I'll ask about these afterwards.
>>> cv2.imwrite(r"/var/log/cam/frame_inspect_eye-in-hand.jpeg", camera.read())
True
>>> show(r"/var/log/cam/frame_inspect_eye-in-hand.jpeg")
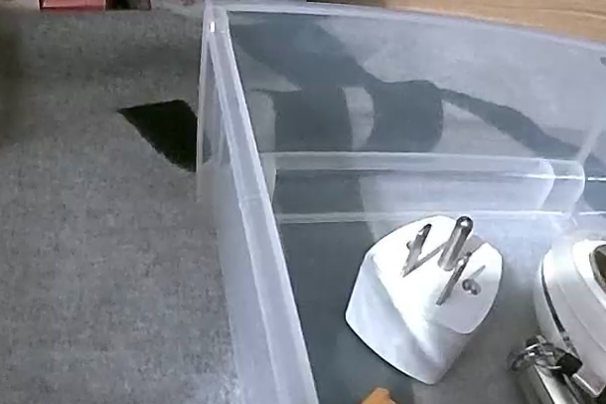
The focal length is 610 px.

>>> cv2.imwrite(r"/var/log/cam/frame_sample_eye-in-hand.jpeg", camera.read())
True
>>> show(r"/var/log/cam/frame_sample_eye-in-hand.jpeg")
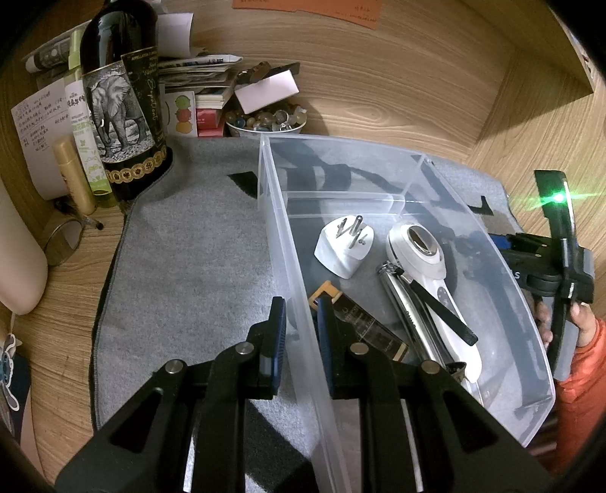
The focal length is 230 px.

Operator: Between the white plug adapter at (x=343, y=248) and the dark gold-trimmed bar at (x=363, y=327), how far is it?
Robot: 54 millimeters or so.
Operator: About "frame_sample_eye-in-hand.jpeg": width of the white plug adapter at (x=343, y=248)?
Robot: It measures about 37 millimeters.
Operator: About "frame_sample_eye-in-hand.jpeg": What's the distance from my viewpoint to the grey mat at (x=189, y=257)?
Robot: The grey mat at (x=189, y=257) sits about 167 millimeters away.
